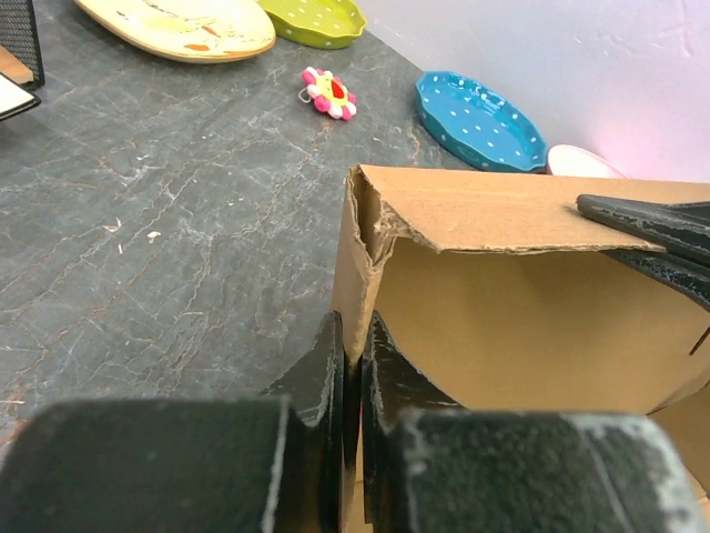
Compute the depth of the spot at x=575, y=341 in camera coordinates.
Approx. 0.229 metres

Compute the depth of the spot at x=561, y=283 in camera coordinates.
Approx. 0.209 metres

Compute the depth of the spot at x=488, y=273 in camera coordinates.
Approx. 0.202 metres

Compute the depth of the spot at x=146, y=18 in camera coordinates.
Approx. 0.423 metres

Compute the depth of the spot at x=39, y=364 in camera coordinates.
Approx. 0.216 metres

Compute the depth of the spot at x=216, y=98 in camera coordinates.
Approx. 0.404 metres

